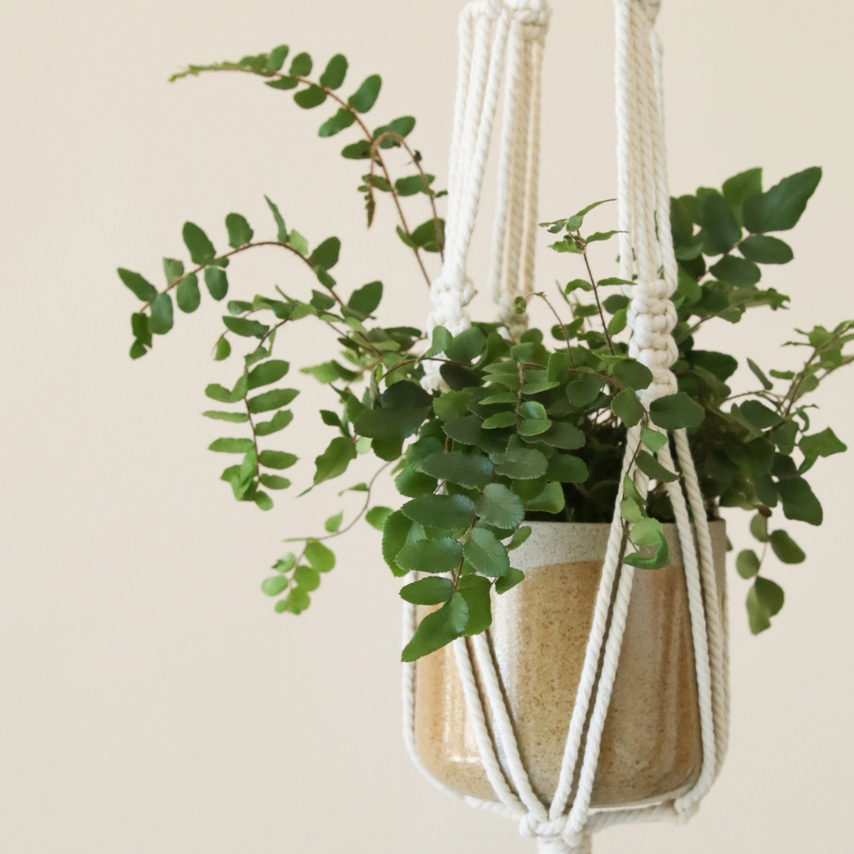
i need the depth for the tan speckled planter at pixel (556, 668)
66.0 centimeters
Tell me the distance from the camera to the light green leaf at pixel (459, 468).
61.7 centimeters
What is the distance between the camera and the spot at pixel (470, 474)?
61.8 centimeters
What is the depth value of the dark green leaf at pixel (781, 202)?
74.5 centimeters
Is the macrame knot at pixel (653, 335) nearer than 30 centimeters to the camera or not?
nope
The spot at pixel (577, 557) is how far from the camera?
66.3 centimeters
